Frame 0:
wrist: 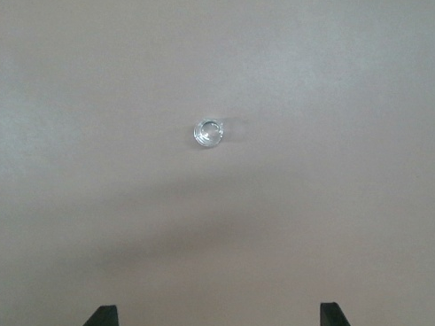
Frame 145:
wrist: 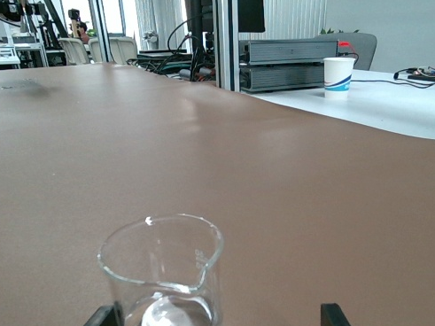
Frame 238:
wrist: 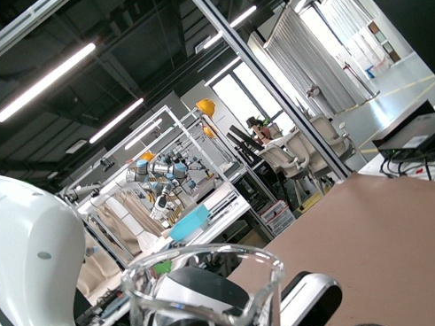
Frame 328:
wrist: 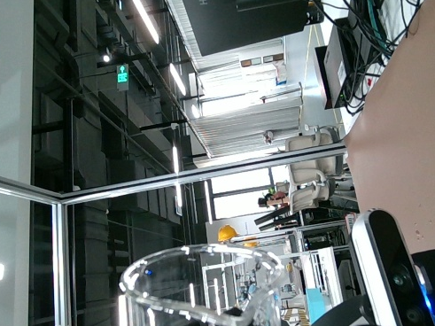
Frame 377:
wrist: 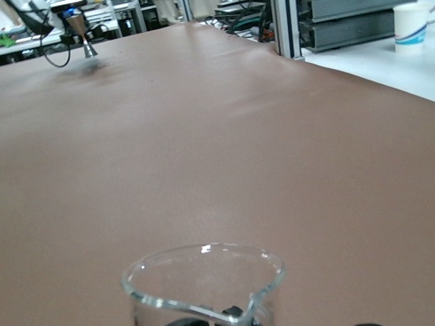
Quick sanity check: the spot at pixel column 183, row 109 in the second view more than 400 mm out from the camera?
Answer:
Yes.
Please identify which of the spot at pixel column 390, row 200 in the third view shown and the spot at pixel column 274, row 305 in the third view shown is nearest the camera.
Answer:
spot at pixel column 274, row 305 in the third view shown
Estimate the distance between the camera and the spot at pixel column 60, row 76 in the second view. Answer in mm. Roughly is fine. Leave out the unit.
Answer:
1269
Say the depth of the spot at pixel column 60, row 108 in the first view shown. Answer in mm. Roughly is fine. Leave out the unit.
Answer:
664
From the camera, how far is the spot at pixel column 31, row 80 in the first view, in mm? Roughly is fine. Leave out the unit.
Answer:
661
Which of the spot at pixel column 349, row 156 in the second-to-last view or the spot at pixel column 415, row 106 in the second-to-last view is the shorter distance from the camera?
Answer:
spot at pixel column 415, row 106 in the second-to-last view
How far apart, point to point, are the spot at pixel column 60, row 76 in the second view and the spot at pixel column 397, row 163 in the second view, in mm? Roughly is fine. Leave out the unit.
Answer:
1219
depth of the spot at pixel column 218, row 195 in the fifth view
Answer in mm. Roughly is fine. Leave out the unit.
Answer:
354
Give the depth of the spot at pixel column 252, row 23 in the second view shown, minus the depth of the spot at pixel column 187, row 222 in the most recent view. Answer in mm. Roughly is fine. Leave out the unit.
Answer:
774
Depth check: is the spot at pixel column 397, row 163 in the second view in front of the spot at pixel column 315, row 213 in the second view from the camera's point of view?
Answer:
No.
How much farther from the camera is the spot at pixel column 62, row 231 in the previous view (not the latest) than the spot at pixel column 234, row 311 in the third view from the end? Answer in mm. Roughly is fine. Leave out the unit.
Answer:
1255
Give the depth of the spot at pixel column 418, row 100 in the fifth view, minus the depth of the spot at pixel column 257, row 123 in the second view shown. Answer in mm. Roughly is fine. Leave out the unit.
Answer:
-81
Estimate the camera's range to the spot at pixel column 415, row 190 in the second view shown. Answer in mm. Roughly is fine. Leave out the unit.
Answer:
296
